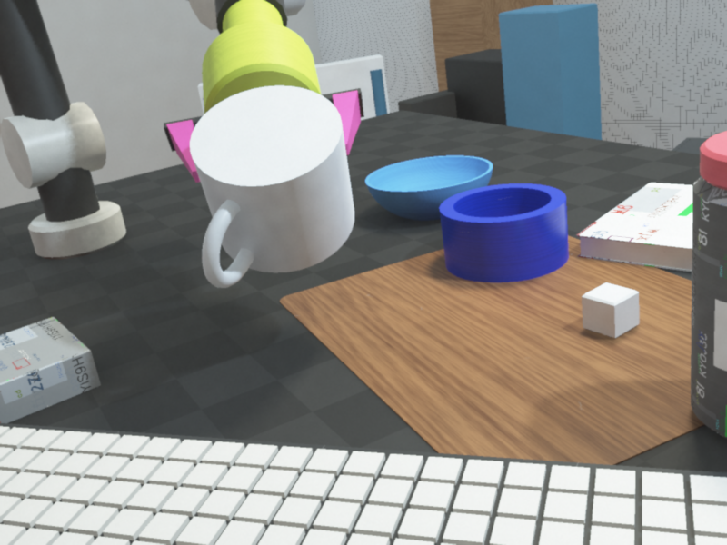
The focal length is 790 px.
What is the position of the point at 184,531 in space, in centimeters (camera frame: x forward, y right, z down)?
(34.8, -7.8, 11.4)

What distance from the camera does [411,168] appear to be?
0.827 meters

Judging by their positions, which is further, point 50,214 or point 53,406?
point 50,214

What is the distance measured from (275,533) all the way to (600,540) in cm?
13.3

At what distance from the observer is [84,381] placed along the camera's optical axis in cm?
52.2

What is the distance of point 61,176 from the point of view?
798mm

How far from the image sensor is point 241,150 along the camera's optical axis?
46.5cm

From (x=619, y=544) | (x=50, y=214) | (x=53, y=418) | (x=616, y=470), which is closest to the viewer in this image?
(x=619, y=544)

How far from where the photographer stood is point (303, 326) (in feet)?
1.883

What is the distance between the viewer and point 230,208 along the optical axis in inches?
17.91

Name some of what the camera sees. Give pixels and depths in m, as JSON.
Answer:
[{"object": "bowl", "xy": [426, 178], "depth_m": 0.826}, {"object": "cube", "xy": [610, 310], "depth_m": 0.483}, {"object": "mug", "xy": [272, 182], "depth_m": 0.445}]

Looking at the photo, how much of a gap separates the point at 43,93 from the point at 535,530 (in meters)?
0.657

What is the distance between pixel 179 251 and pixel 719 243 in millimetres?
551

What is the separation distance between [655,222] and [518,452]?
298 mm

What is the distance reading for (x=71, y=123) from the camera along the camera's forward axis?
31.13 inches

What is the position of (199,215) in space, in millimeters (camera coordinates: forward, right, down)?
(894, -185, -64)

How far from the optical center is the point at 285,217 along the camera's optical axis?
18.30 inches

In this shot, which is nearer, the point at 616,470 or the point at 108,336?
the point at 616,470
